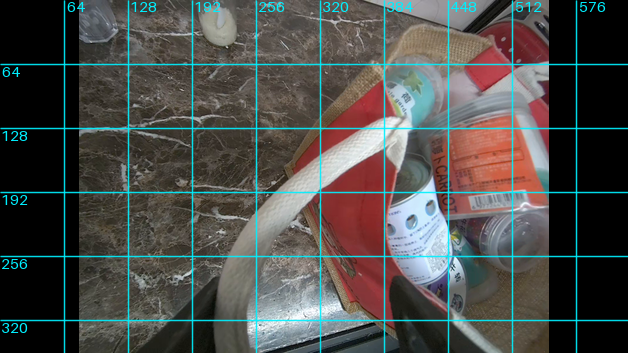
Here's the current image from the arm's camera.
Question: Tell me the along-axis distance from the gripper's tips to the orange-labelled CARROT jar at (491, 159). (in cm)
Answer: 7.5 centimeters.

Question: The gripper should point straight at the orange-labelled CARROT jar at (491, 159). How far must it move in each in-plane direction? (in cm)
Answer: 13.9 centimeters to the right and 3.2 centimeters up.

